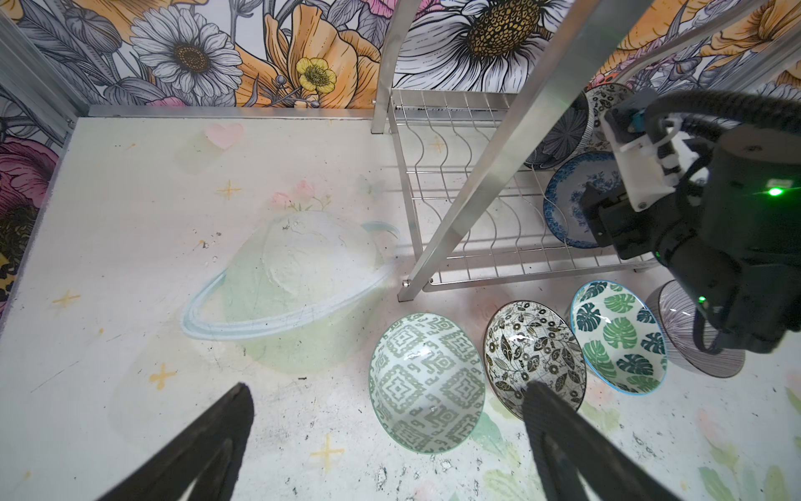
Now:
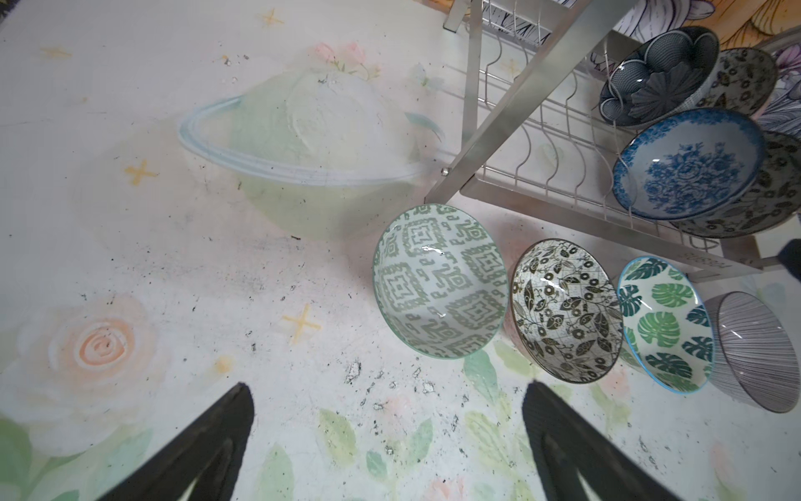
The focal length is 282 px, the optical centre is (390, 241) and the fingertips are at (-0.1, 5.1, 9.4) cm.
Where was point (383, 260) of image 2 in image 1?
[378, 375]
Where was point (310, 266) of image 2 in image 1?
[321, 398]
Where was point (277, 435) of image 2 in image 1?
out of view
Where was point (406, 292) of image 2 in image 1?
[405, 390]
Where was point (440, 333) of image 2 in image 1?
[441, 418]
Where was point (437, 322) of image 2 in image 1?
[437, 407]
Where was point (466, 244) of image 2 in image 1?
[440, 333]
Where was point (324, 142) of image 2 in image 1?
[302, 281]
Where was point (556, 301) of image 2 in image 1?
[529, 344]
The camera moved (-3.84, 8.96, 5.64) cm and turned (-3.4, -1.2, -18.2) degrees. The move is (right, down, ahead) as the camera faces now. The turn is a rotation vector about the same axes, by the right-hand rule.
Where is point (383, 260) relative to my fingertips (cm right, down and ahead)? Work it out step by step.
In image 1: (378, 375)
Lens distortion: small, but non-square pixels can throw off triangulation
Estimated depth ≈ 24.2 cm
Right of the camera = (x - centre x) · depth / focal length = (383 - 390) · 24.2 / 282 = -0.6 cm
Down from the camera = (y - centre y) · depth / focal length = (260 - 241) · 24.2 / 282 = 1.6 cm
From the fingertips = (right, down, depth) - fingertips = (-0.6, 1.6, 24.2) - (-0.1, 5.1, 9.4) = (-0.5, -3.5, 14.8) cm
Between the fingers? no
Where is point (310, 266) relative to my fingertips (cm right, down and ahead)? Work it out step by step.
In image 1: (321, 398)
Lens distortion: small, but non-square pixels can throw off triangulation
Estimated depth ≈ 25.9 cm
Right of the camera ≈ -7.4 cm
Down from the camera ≈ 2.1 cm
From the fingertips = (right, down, depth) - fingertips = (-7.4, 2.1, 25.9) - (-0.1, 5.1, 9.4) = (-7.3, -3.0, 16.5) cm
Between the fingers? no
